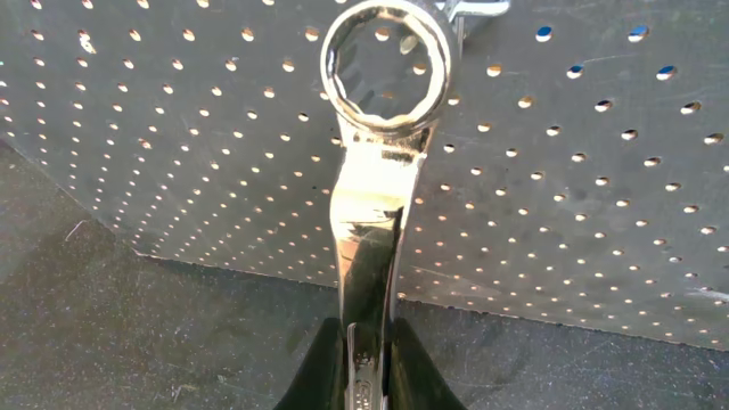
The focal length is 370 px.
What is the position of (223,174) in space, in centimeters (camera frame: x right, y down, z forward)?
(-7.8, -1.8, 21.8)

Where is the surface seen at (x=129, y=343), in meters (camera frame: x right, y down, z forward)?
(-0.195, 0.118, 0.315)

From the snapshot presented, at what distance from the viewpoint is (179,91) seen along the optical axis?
0.172 meters

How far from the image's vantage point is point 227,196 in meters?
0.236

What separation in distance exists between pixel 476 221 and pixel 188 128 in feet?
0.524

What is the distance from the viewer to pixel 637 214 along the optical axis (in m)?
0.167

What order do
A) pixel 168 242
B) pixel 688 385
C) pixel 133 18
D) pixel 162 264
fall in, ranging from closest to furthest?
pixel 133 18
pixel 688 385
pixel 168 242
pixel 162 264

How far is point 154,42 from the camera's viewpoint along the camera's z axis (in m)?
0.152

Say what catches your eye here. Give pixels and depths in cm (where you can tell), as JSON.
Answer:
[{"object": "pegboard", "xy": [592, 205], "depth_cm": 16.9}, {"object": "wrench", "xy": [370, 216]}]

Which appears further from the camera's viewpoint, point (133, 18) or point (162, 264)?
point (162, 264)

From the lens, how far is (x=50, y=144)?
23.5 centimetres

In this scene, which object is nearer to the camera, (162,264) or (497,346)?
(497,346)

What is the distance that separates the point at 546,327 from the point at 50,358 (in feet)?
1.350

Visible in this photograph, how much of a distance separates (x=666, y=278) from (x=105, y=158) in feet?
1.110

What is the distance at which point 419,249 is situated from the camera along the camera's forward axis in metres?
0.234

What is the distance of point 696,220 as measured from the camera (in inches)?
6.36

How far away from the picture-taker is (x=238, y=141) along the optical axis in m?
0.191

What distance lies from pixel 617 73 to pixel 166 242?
32.9 centimetres
